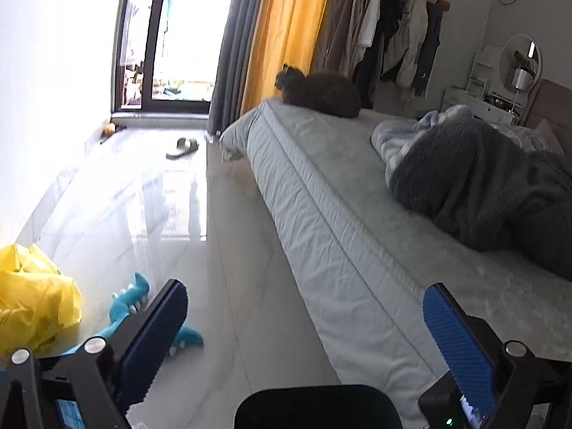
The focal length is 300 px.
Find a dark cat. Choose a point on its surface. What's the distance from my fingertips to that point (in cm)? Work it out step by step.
Where the fingertips would meet: pixel (302, 278), depth ≈ 13.1 cm
Dark cat: pixel (326, 91), depth ≈ 105.3 cm
Forward = object depth − fingertip depth = 105.3 − 13.1 = 92.2 cm
Right of the fingertips ≈ 8.5 cm
Down from the fingertips ≈ -43.4 cm
Distance = √(forward² + right² + down²) = √(92.2² + 8.5² + (-43.4)²) = 102.3 cm
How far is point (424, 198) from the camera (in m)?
0.48
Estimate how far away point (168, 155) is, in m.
1.50
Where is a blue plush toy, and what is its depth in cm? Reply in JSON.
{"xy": [133, 298], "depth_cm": 67.2}
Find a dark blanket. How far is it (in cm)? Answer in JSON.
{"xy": [486, 192], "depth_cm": 42.0}
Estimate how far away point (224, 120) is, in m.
1.82
